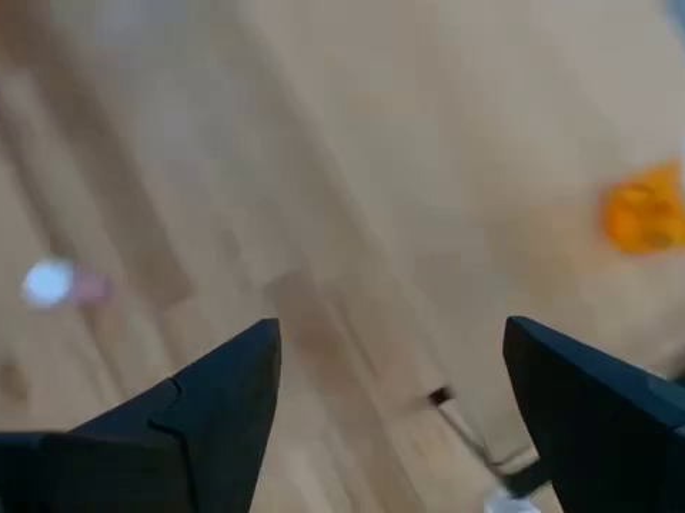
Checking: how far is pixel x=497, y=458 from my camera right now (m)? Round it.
0.35m
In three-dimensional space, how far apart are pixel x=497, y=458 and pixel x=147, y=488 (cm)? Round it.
36cm
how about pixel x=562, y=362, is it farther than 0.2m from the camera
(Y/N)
N
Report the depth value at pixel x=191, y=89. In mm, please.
380mm
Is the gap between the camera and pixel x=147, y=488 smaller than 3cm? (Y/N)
N
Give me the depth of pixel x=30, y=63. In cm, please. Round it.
38cm
